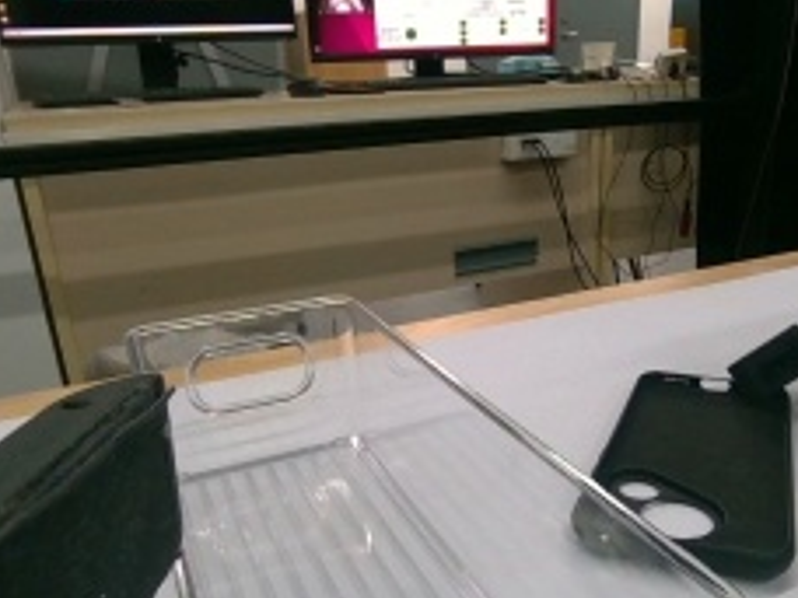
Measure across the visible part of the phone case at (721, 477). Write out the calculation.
Physical size: about 8.0 cm
Opposite edges: (602, 455), (791, 490)
Size in the image = sqrt((791 - 602)^2 + (490 - 455)^2) = 192 px
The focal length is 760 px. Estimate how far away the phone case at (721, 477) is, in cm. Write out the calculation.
Distance = focal length * physical size / size in the image = 760 * 8.0 / 192 = 31.7 cm
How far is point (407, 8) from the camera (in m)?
1.76
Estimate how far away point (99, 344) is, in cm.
140.9
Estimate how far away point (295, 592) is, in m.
0.27
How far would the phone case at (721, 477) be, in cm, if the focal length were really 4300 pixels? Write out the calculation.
Distance = focal length * physical size / size in the image = 4300 * 8.0 / 192 = 179.2 cm
